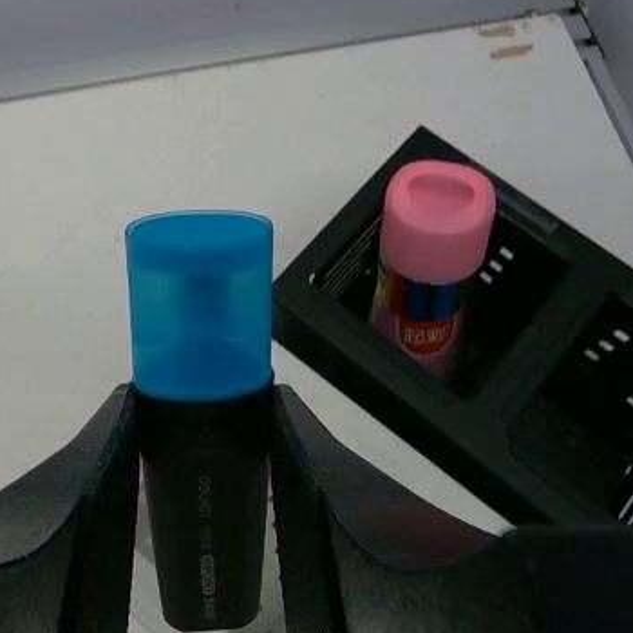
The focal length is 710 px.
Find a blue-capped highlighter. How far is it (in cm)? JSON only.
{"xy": [196, 264], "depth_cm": 12.3}
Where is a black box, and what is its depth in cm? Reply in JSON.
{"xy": [599, 402], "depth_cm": 33.8}
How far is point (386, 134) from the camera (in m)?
0.46
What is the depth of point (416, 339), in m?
0.31
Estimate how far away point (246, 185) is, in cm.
44.7
